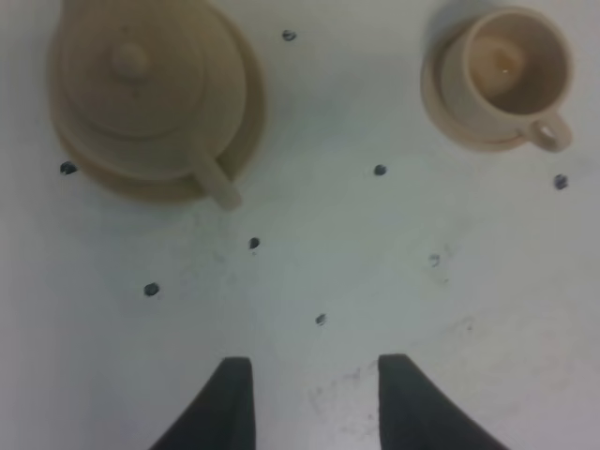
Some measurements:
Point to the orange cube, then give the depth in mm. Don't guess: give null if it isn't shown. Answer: null
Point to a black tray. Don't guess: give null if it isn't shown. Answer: null
